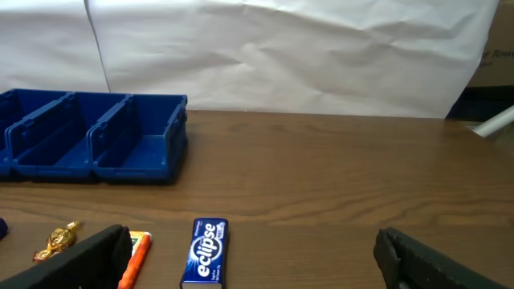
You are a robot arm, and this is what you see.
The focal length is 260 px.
Prompt: With the camera held level facing south, which way from centre lies the gold candy at (59, 241), west or east?
Response: east

Prompt: If a printed copy of the photo were rotated by 180 degrees once, where would the gold candy at (59, 241) be, left or right?
Response: right

